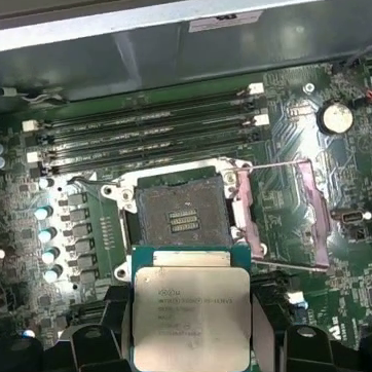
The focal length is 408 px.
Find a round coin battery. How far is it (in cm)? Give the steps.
Location: (335, 116)
Edge pixels: (315, 117), (354, 117)
Size in the image = 354 - 315 = 39 px
True size ≈ 2.5 cm
Distance from the camera = focal length × true size / size in the image = 408 × 2.5 / 39 = 26.2 cm
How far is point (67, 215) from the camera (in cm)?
27.6
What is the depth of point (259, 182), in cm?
27.9
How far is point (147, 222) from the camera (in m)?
0.273
